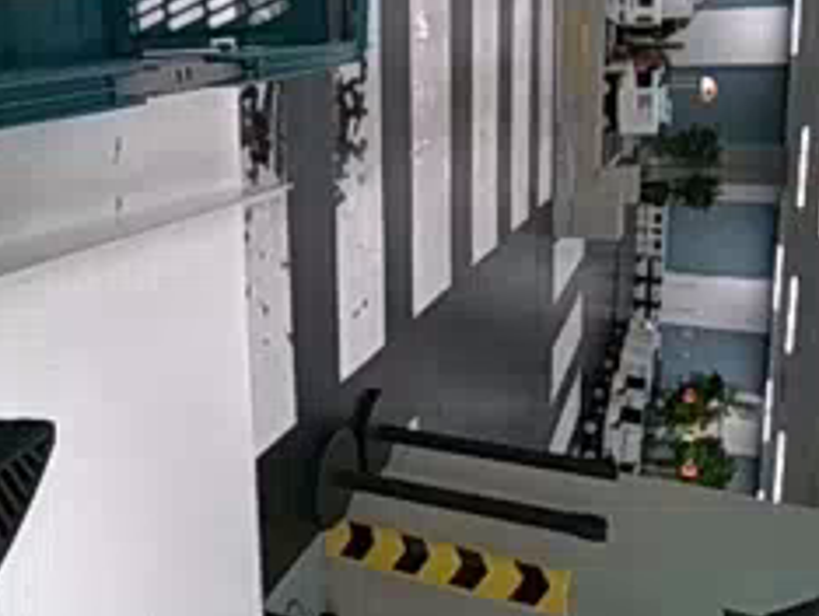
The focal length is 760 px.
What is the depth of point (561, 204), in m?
6.547
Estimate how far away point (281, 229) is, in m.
2.200
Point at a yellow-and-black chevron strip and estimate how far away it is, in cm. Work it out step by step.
Position in the image: (460, 568)
Edge pixels: (326, 535), (567, 595)
Size in the image = √((567 − 326)² + (595 − 535)²) = 248 px
Real size ≈ 78.5 cm
Distance = focal length × real size ÷ size in the image = 760 × 78.5 ÷ 248 = 240.6 cm
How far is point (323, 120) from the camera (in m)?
2.402
